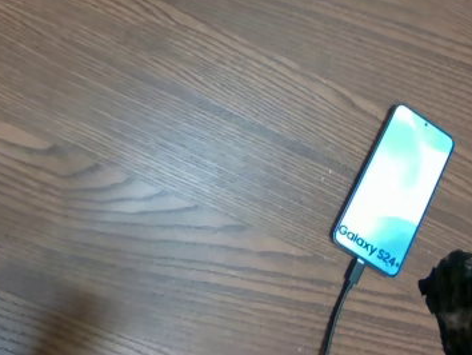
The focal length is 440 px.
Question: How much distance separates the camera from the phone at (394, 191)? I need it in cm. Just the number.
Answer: 41.9

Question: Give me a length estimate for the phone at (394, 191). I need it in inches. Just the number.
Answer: 6.2

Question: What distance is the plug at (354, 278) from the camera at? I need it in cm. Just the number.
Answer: 40.0

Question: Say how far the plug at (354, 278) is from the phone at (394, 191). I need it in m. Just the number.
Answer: 0.092

